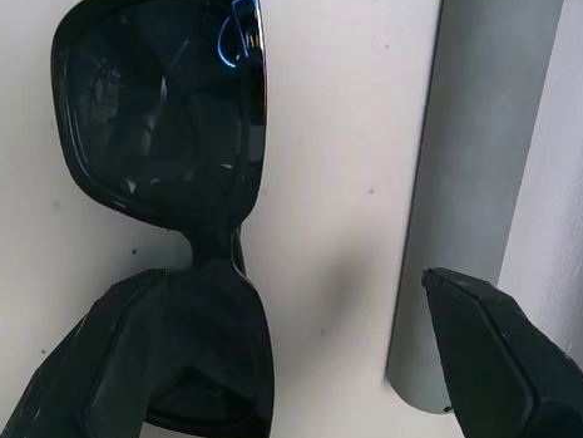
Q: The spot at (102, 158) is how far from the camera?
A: Roughly 11.9 cm.
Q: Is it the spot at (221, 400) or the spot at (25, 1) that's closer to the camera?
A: Pretty sure it's the spot at (25, 1).
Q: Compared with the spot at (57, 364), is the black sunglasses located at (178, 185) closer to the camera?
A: no
